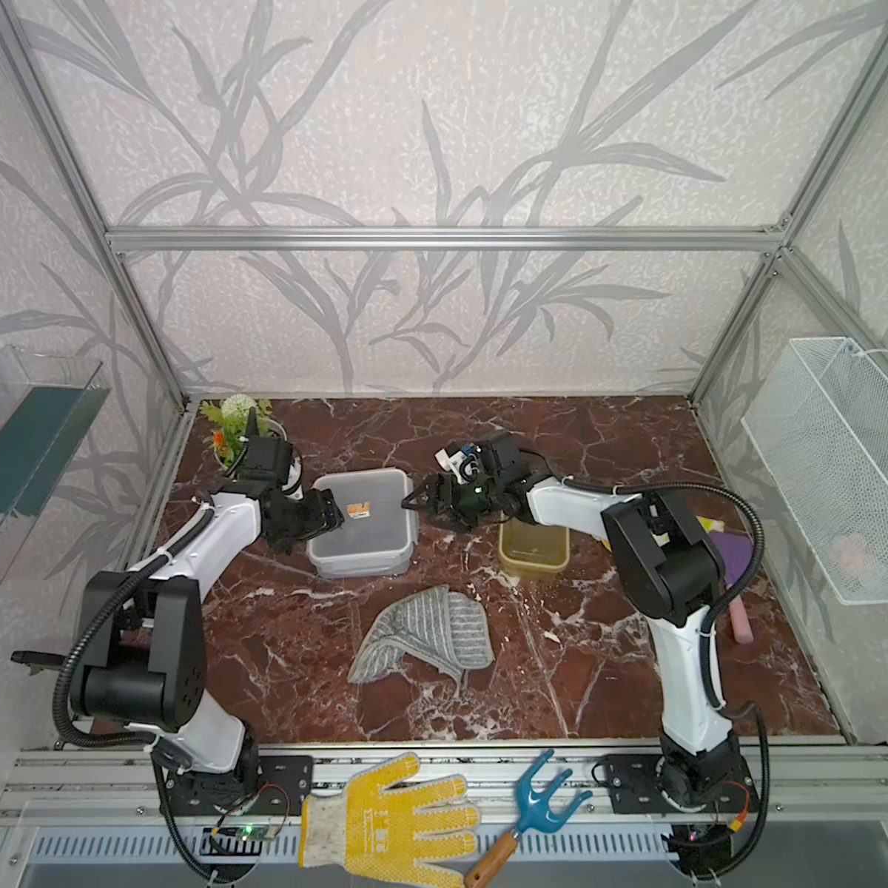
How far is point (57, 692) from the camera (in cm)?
41.1
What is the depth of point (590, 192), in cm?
92.6
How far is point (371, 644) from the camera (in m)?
0.867
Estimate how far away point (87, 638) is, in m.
0.423
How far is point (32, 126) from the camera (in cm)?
80.0
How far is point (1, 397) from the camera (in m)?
0.749
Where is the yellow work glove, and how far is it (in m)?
(378, 831), 0.711 m
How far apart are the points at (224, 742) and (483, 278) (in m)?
0.863
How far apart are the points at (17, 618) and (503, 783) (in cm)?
73.2
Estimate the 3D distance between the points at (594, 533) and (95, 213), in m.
0.931
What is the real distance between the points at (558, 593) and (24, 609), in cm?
82.9
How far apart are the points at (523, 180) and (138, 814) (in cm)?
110.4
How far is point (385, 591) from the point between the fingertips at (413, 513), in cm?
14.3
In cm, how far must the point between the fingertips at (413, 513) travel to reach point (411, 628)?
20.5
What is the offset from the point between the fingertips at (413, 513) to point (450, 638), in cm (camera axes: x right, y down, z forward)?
5.7, 17.3, -14.1
